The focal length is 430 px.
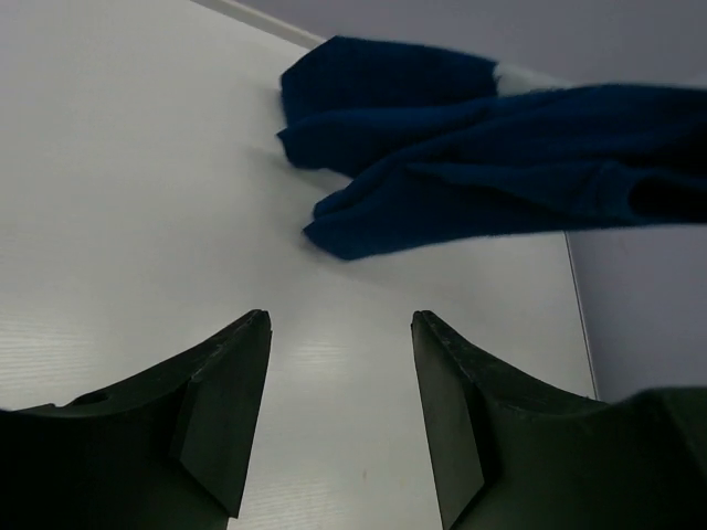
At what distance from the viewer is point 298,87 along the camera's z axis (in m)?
0.498

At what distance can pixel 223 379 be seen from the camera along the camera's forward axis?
10.1cm

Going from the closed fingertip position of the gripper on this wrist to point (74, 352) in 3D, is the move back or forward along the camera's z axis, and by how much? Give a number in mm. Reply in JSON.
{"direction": "forward", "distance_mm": 220}

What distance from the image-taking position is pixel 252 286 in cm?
47.5

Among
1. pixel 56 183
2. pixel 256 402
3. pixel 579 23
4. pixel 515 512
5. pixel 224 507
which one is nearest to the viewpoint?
pixel 515 512

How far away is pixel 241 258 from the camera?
47.6cm

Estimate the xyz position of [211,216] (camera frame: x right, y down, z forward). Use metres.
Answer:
(-0.158, -0.059, 0.469)

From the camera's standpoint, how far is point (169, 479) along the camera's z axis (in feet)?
0.240

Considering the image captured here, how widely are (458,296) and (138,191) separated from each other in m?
0.448

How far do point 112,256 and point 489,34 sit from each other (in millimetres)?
593

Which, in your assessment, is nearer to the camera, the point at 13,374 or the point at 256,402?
the point at 256,402

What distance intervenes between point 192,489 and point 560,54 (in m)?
0.793

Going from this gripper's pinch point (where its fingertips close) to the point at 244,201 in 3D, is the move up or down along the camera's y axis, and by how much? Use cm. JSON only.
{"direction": "up", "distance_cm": 9.6}

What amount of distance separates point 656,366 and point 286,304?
0.670 m

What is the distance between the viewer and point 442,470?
0.342ft

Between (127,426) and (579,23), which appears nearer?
(127,426)

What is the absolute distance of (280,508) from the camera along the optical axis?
43.0cm

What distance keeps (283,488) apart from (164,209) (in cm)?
31.1

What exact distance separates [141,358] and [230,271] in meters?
0.123

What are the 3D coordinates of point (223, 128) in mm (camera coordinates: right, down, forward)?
(-156, -168, 506)

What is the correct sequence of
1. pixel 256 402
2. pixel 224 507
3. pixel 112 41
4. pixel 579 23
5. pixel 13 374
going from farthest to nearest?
pixel 579 23 > pixel 112 41 > pixel 13 374 > pixel 256 402 > pixel 224 507

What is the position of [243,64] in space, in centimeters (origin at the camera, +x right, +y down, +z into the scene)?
(-14.4, -26.3, 54.5)

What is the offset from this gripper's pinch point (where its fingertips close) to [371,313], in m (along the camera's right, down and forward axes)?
(0.025, 0.037, 0.404)

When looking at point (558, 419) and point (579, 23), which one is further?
point (579, 23)

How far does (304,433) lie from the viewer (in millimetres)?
464

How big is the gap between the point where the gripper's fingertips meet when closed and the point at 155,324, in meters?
0.323

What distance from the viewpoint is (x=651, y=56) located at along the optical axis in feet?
2.256
